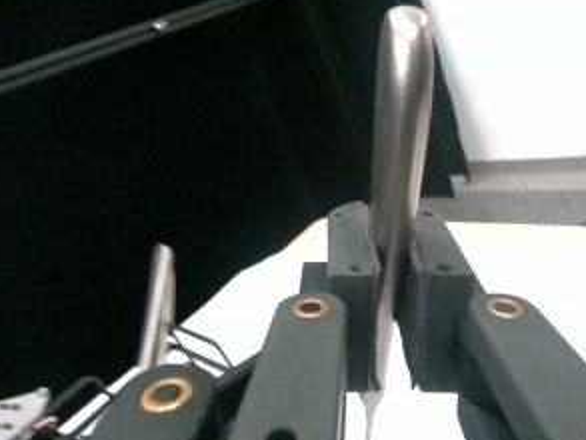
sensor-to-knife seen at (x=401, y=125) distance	0.07m
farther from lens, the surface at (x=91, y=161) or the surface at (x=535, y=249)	The surface at (x=91, y=161)
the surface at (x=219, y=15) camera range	1.34m
